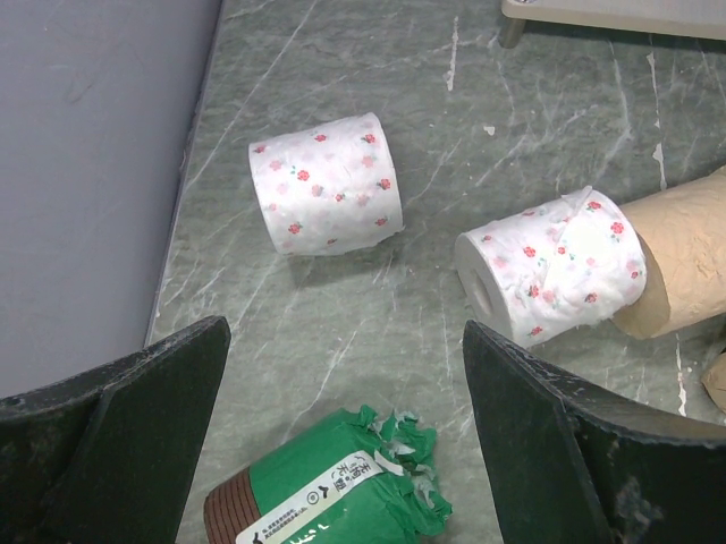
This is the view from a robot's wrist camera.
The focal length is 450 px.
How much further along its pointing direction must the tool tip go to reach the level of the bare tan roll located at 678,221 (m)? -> around 0.173 m
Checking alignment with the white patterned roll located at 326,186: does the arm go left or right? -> left
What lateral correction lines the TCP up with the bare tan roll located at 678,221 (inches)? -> right 9.5 in
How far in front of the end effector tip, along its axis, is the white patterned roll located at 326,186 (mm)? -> around 205 mm
